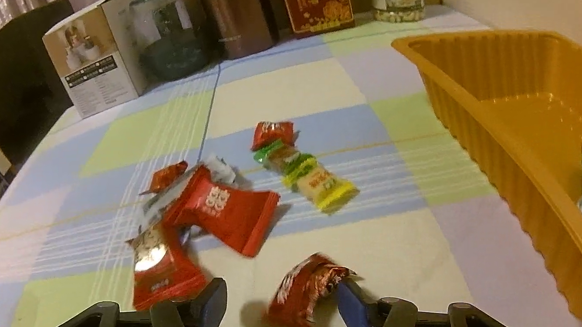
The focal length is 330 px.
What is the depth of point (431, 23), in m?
0.436
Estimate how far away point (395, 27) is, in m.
0.447
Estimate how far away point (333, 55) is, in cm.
40.9
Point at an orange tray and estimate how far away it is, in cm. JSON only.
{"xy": [520, 99], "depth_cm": 24.6}
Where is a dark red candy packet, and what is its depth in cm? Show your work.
Location: (266, 133)
Edge pixels: (253, 136), (293, 135)
Apparent span = √((293 − 253)² + (136 − 135)²) = 40 px
Real span ≈ 3.5 cm
Depth = focal length × real span / apparent span = 330 × 3.5 / 40 = 28.9 cm
